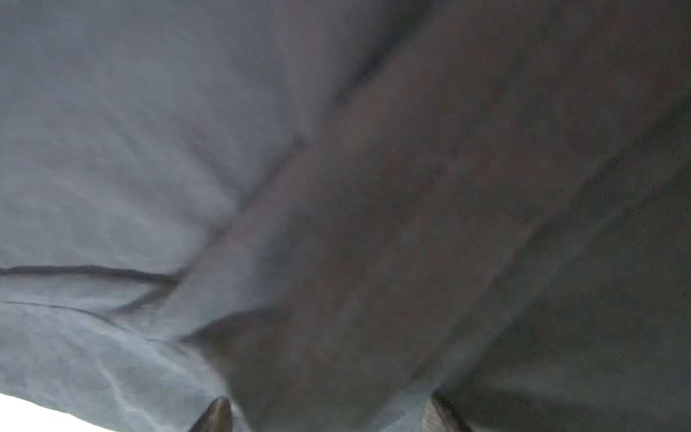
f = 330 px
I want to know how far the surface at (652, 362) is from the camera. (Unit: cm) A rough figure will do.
8 centimetres
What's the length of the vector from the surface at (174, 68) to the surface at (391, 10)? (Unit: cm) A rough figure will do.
7 centimetres
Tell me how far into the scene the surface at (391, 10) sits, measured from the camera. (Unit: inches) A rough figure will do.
3 inches
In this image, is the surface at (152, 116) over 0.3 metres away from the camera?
no
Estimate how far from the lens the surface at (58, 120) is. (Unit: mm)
126 millimetres
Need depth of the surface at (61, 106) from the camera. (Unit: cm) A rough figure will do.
12 centimetres
